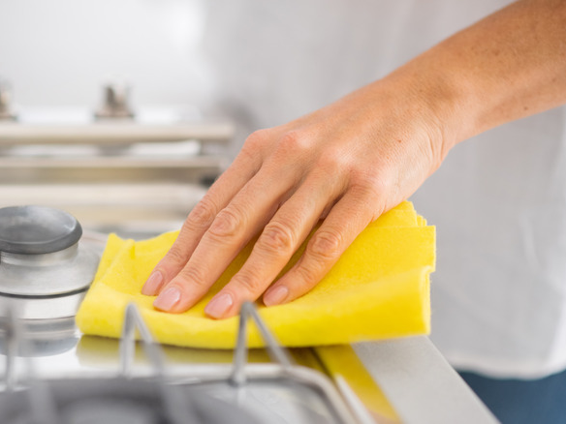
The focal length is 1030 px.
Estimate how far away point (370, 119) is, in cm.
59.6
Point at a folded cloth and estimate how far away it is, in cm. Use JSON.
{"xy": [311, 318], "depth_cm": 49.5}
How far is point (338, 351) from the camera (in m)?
0.50
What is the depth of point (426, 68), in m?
0.62
